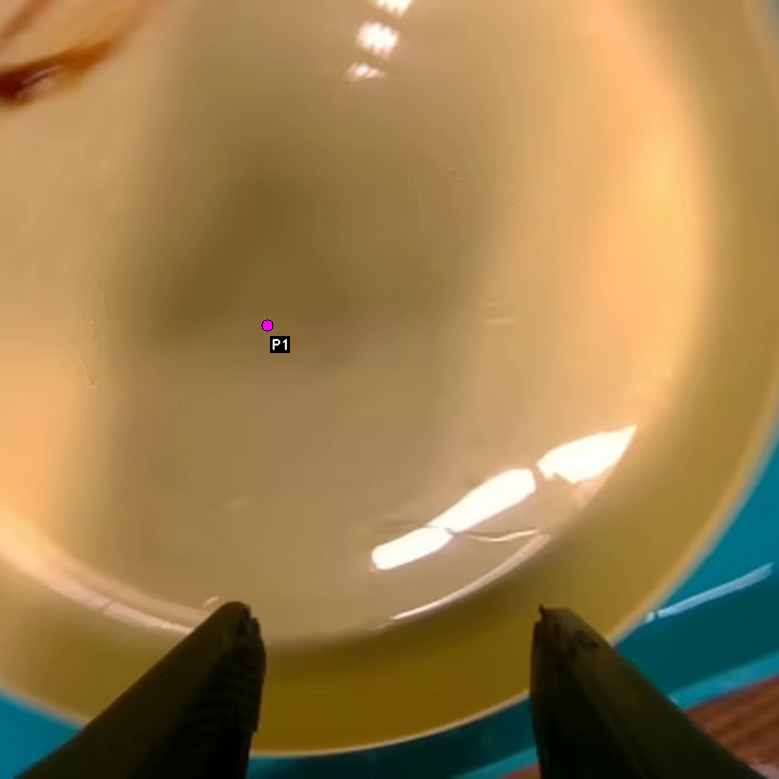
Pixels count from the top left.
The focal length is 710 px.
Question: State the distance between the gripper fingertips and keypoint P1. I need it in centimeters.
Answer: 6.6

